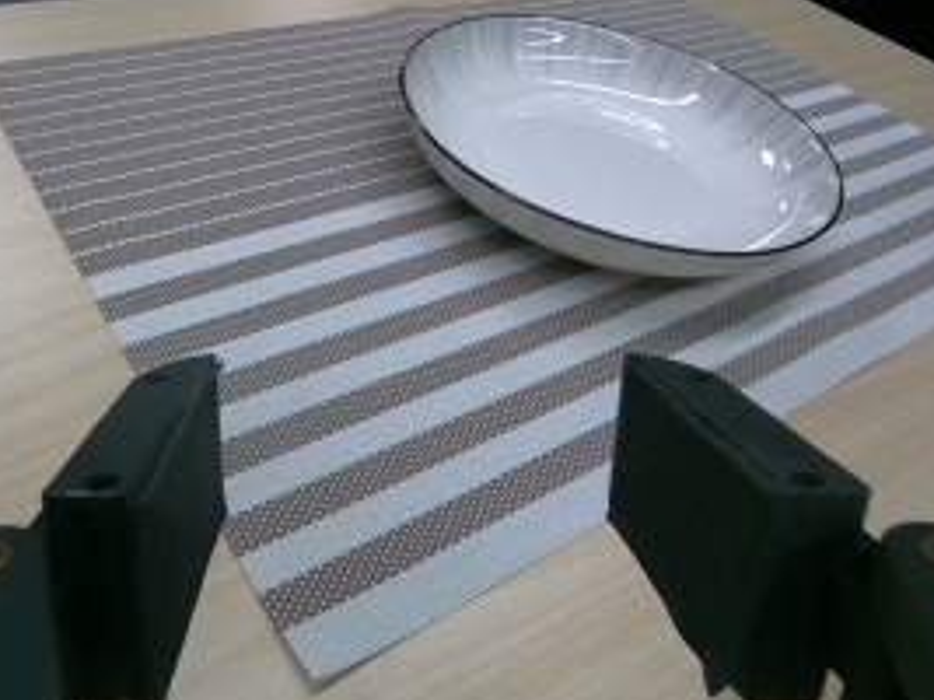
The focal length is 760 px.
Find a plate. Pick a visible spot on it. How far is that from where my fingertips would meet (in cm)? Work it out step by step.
Where the fingertips would meet: at (428, 411), depth ≈ 11.4 cm
Plate: at (606, 141), depth ≈ 36.1 cm
Ahead = object depth − fingertip depth = 36.1 − 11.4 = 24.7 cm
Right of the fingertips ≈ 10.6 cm
Down from the fingertips ≈ -11.2 cm
Total distance = √(ahead² + right² + down²) = √(24.7² + 10.6² + (-11.2)²) = 29.1 cm
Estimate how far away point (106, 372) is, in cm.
22.6
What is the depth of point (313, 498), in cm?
20.6
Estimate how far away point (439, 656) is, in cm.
18.1
